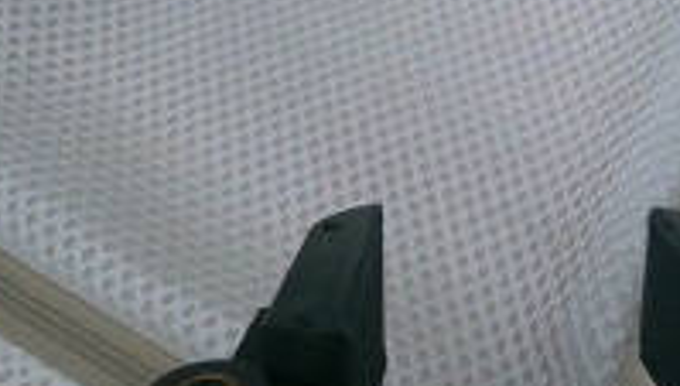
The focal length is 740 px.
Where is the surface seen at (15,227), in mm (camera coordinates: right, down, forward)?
(-67, 7, 167)

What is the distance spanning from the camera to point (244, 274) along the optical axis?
0.158m

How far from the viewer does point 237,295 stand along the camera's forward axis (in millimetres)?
154

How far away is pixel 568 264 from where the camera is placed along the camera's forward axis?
14.8 centimetres

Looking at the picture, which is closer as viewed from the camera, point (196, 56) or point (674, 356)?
point (674, 356)

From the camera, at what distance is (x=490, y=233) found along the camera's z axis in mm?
157

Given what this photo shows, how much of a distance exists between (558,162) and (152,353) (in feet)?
0.312

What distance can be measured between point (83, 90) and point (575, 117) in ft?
0.381

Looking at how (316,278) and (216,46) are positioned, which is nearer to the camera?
(316,278)

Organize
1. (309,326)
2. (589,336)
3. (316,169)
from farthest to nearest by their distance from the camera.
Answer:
(316,169), (589,336), (309,326)

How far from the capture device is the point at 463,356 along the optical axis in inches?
5.67

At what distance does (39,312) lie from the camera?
16.0cm

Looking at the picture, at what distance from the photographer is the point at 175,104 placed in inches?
7.19

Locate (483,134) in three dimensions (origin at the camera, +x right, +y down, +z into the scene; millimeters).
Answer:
(33, -13, 169)

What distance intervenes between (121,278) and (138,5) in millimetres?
76

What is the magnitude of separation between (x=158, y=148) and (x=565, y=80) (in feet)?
0.316

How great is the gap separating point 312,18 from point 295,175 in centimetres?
4.5

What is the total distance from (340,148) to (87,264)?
0.191 feet

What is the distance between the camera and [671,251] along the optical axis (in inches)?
3.31

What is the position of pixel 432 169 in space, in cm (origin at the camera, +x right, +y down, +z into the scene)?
(2.1, -0.5, 16.6)

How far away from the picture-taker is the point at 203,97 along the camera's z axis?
183 millimetres

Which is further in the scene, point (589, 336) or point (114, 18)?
point (114, 18)

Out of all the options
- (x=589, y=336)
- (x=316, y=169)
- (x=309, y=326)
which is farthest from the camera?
(x=316, y=169)
